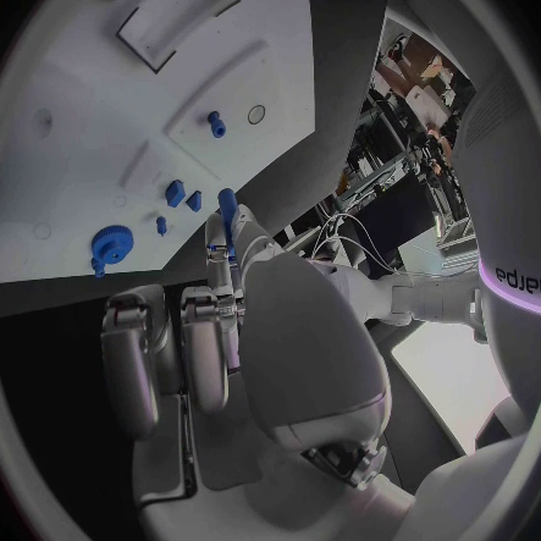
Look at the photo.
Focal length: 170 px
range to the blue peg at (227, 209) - 13.5 centimetres
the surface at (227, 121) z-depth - 14.4 centimetres
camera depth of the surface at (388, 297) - 34.0 centimetres
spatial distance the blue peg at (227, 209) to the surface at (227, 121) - 8.6 centimetres
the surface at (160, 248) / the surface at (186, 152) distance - 18.3 centimetres
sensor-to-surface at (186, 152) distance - 14.6 centimetres
